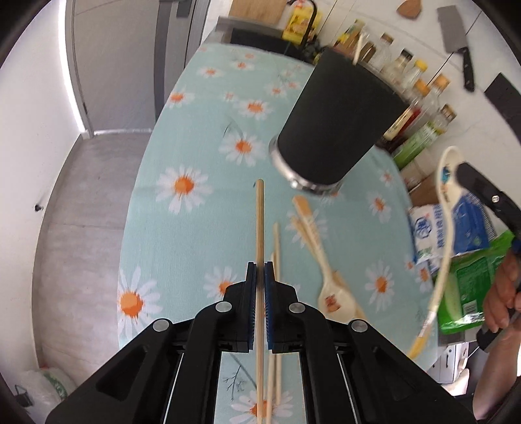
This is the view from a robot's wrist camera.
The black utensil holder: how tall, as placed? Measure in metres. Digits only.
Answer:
0.157
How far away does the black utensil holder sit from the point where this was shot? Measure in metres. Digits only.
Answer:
0.154
